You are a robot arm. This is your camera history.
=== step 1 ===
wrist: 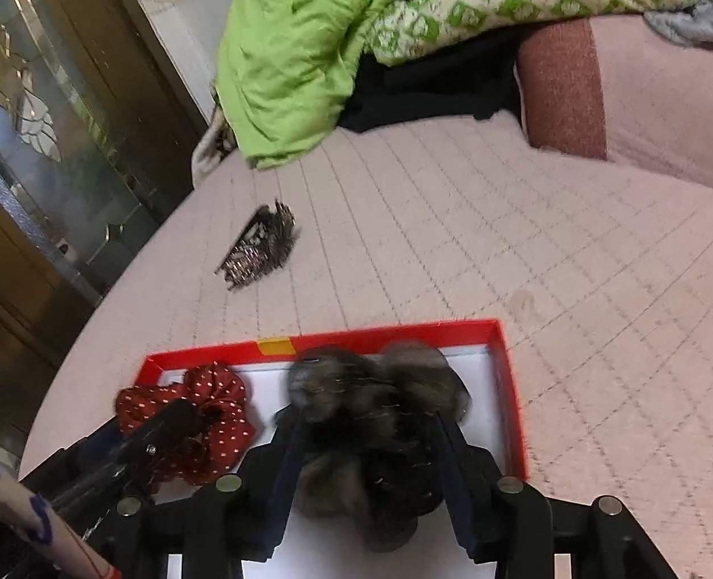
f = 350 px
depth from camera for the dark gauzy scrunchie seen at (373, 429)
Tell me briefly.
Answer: It's 0.128 metres away.
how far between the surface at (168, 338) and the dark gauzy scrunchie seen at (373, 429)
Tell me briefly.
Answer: The distance is about 0.264 metres.
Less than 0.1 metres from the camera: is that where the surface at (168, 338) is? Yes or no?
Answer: no
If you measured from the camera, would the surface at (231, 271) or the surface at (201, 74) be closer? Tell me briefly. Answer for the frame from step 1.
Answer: That's the surface at (231, 271).
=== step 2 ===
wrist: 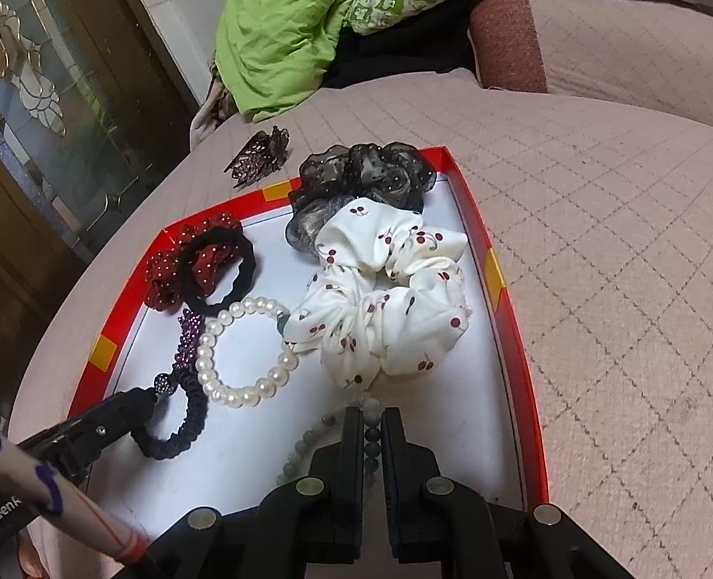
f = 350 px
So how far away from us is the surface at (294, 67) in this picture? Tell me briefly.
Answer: I'd estimate 0.478 metres.
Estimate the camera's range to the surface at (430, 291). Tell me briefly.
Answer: I'd estimate 0.134 metres.
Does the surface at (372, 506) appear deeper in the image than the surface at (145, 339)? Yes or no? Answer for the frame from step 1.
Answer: no
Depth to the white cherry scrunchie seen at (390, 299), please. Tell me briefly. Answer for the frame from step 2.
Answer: Its depth is about 0.138 metres.
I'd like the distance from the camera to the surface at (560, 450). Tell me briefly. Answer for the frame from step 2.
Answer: Close to 0.110 metres.
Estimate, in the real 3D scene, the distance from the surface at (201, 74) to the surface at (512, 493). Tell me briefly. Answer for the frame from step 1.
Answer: 1.127 metres or so.
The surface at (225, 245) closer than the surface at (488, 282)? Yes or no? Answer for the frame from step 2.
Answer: no
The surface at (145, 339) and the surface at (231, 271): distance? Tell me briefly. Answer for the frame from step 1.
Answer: I'd say 0.135 metres.
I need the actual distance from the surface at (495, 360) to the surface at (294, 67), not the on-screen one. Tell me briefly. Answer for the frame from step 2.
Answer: Roughly 0.546 metres.
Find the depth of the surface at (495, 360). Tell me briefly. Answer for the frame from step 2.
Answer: About 0.139 metres.
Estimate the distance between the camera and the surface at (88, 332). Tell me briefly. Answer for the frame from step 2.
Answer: Roughly 0.292 metres.
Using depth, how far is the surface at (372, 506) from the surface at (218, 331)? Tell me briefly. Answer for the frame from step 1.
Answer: The distance is about 0.215 metres.
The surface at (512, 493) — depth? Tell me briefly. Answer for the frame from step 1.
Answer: 0.065 metres from the camera.
